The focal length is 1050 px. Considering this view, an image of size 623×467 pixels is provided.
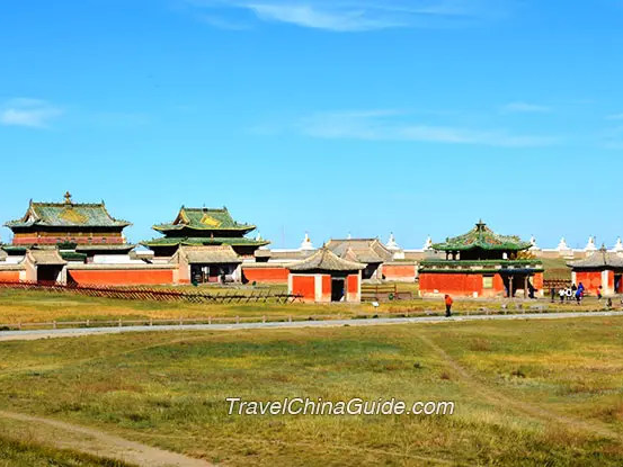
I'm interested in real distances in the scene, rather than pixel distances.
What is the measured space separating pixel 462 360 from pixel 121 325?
20.8 meters

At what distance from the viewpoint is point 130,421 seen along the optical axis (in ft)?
86.4

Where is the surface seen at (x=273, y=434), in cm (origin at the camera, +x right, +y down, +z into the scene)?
(-90, 476, 2489)

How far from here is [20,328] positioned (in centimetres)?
5036

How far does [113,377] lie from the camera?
109 feet

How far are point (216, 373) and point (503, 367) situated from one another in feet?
32.4

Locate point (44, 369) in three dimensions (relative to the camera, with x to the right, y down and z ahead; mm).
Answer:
(-9055, 4627, 35980)

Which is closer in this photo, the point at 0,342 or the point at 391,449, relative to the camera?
the point at 391,449

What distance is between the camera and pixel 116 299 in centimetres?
7283

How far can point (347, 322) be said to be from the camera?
185ft

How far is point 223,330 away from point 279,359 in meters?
11.9

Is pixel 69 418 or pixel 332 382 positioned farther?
pixel 332 382

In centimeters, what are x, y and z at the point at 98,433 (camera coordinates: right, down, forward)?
(-506, 477, 2518)

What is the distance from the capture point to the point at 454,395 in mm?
30413

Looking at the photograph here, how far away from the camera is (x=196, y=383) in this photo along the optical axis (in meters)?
32.5

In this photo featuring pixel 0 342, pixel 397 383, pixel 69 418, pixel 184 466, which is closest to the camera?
pixel 184 466

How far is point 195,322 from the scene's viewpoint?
55.2 meters

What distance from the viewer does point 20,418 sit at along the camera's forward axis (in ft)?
88.1

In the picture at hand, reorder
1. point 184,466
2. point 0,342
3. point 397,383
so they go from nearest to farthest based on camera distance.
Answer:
point 184,466, point 397,383, point 0,342

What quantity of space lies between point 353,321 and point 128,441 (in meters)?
33.6

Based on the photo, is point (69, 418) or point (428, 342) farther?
point (428, 342)

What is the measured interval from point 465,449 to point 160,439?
23.0 ft

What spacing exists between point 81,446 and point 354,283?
53519 mm
